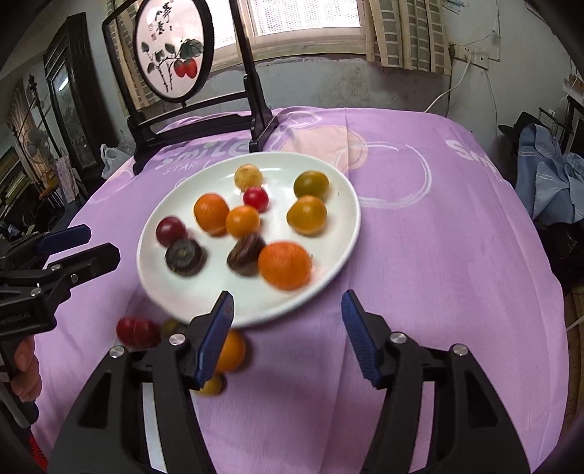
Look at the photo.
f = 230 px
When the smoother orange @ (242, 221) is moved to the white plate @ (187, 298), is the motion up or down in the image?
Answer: Down.
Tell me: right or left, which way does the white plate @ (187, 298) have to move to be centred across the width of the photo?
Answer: Right.
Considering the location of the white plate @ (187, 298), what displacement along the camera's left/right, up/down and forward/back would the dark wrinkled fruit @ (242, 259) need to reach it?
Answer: Left: 5.9 centimetres / down: 4.1 centimetres / forward: 0.9 centimetres.
